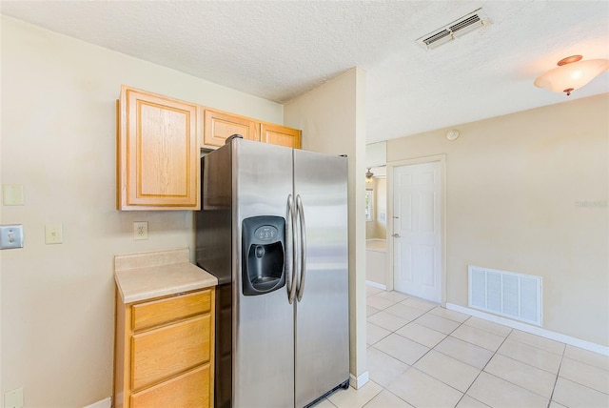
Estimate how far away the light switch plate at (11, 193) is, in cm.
146.3
